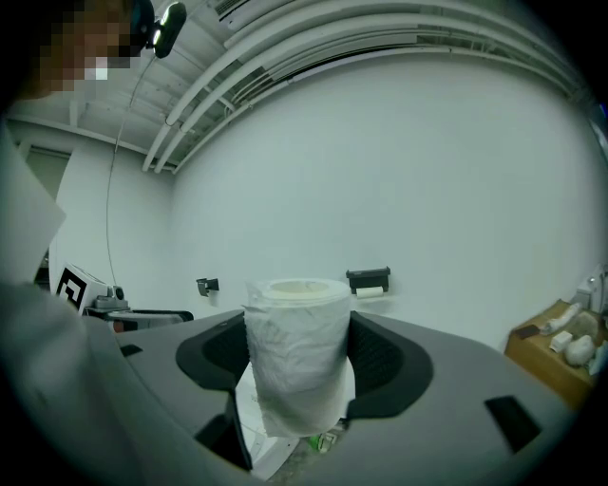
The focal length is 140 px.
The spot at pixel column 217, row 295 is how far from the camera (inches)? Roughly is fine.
roughly 42 in
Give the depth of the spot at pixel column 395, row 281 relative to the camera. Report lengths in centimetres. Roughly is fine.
roughly 57 cm
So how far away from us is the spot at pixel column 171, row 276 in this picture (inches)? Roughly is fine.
roughly 61 in
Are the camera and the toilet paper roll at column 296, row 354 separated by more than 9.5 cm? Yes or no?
no
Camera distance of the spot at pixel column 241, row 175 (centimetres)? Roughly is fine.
roughly 102 cm
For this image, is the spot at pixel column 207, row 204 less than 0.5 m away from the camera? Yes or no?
no
